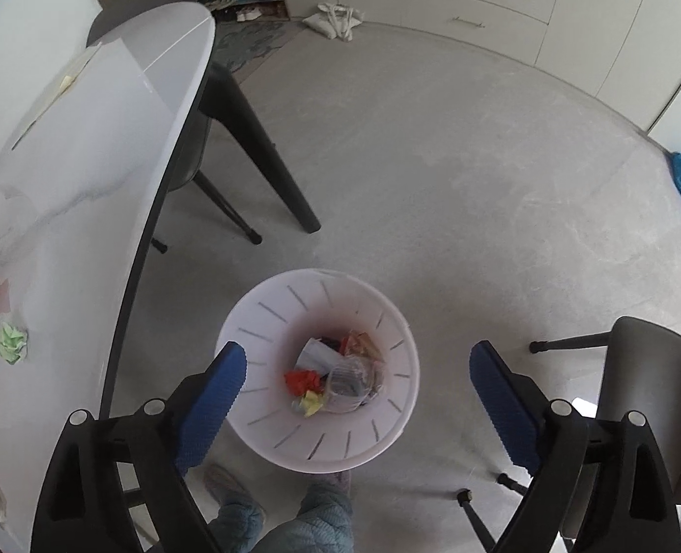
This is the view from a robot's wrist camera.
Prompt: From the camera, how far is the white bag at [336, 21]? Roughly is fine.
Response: 51 inches.

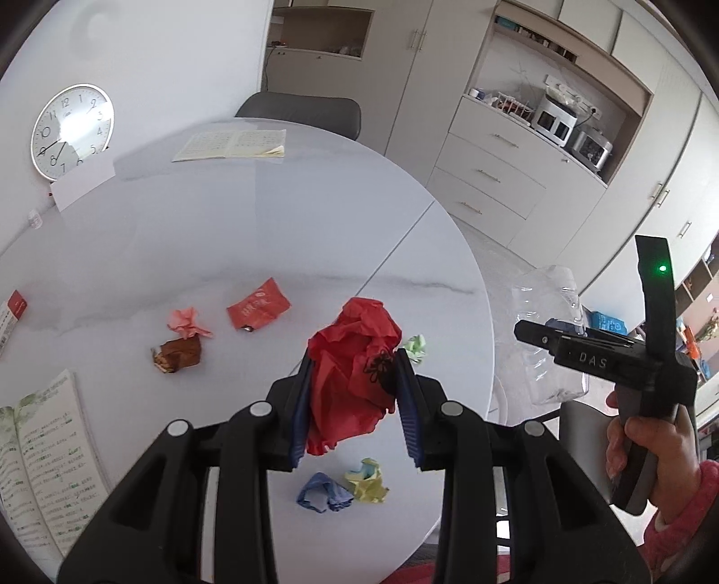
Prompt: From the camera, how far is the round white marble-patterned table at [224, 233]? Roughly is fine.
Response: 16 inches.

